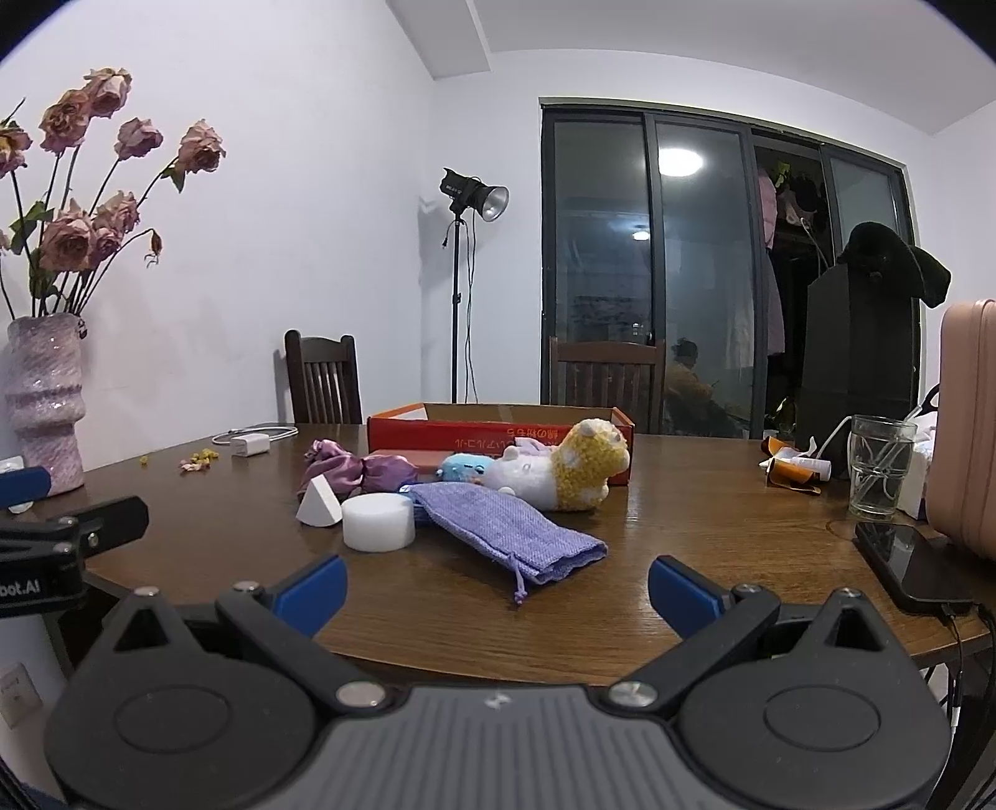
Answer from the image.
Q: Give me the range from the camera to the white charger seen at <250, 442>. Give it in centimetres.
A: 66.1 centimetres
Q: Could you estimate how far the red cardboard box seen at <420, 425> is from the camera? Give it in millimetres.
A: 558 millimetres
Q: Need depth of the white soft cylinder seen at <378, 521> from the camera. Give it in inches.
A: 13.2 inches
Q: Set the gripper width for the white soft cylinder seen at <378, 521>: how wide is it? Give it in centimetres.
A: 5.6 centimetres
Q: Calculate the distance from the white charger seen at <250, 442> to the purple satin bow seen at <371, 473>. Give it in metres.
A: 0.351 metres
